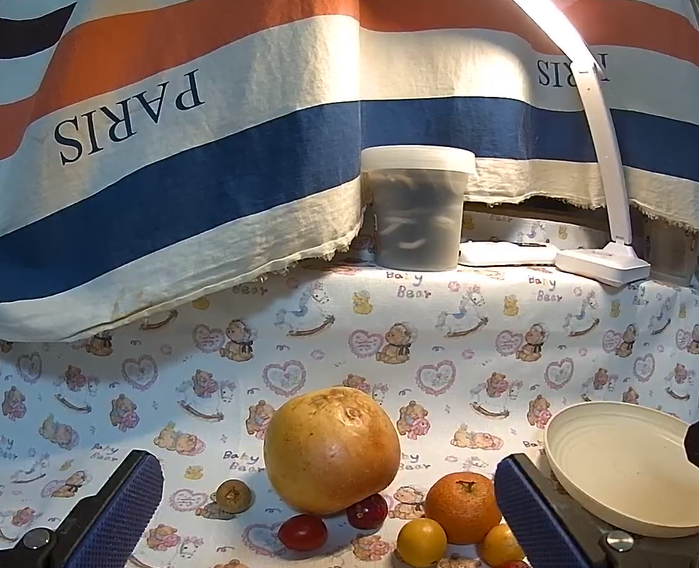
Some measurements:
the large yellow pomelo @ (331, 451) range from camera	197 millimetres
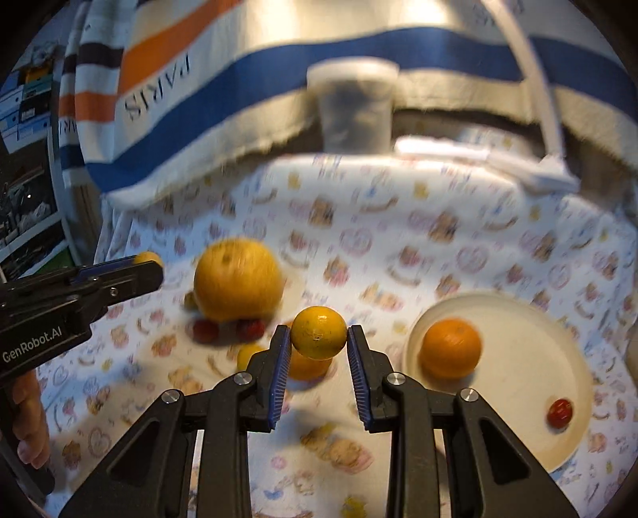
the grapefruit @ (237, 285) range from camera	188 millimetres
